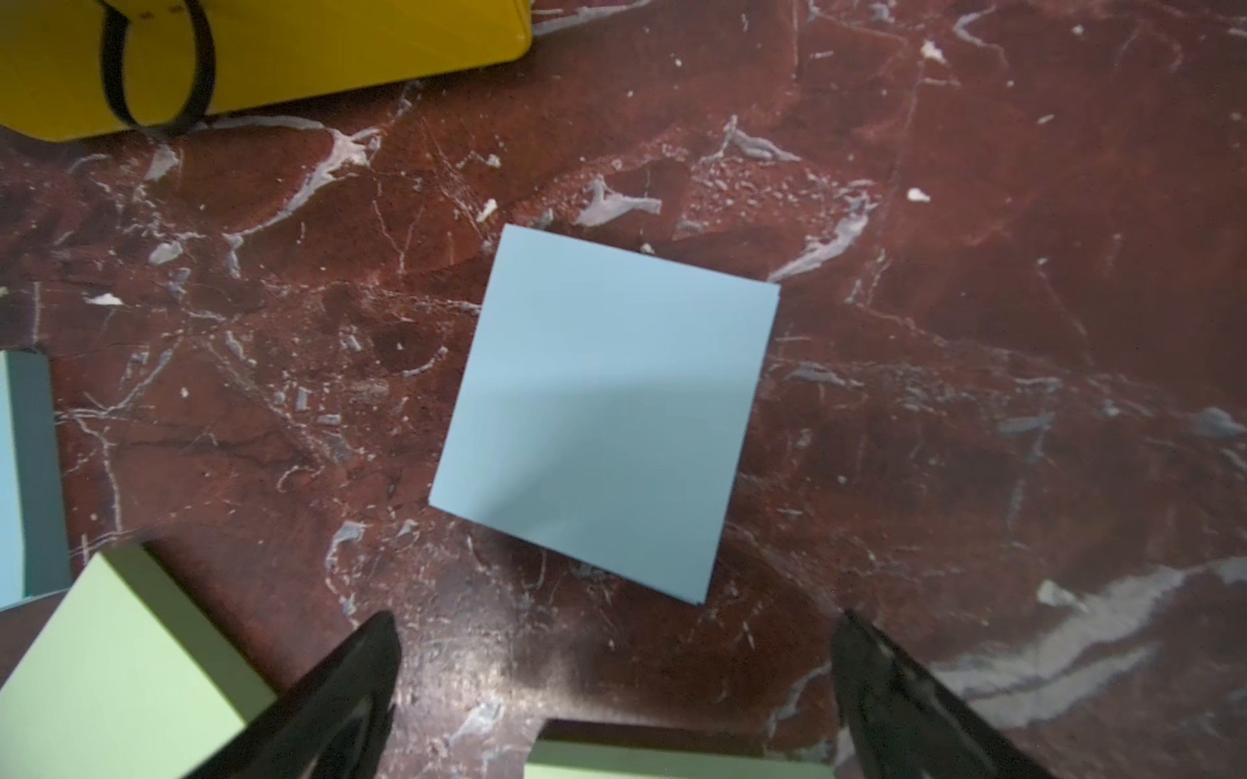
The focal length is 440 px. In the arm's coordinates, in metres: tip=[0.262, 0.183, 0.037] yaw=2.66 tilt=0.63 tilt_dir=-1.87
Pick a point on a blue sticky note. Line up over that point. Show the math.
Blue sticky note: at (599, 420)
Where the gripper would land: (628, 595)
Gap right in the image ≈ -0.006 m
Gap up in the image ≈ 0.044 m
Image right, in the arm's axes = (cos(yaw), sin(yaw)) = (cos(2.66), sin(2.66)) = (-0.886, 0.463)
Image up, in the arm's axes = (-sin(yaw), cos(yaw)) = (-0.463, -0.886)
Move = gap right * image right + gap up * image up = -0.006 * (-0.886, 0.463) + 0.044 * (-0.463, -0.886) = (-0.015, -0.042) m
New position = tip + move = (0.262, 0.183) + (-0.015, -0.042) = (0.247, 0.141) m
Distance to move = sqrt((-0.015)^2 + (-0.042)^2) = 0.045 m
Lined up before the move (within 0.02 m)? 0.045 >= 0.02, so no
